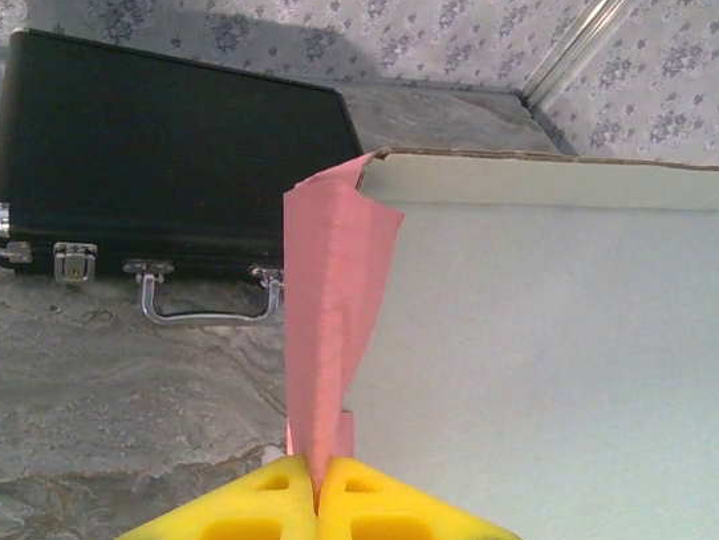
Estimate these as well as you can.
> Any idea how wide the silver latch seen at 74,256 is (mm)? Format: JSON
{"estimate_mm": 25}
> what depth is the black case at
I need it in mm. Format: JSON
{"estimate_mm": 377}
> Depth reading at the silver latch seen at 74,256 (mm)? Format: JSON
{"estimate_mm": 340}
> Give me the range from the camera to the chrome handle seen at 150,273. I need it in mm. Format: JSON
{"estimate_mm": 370}
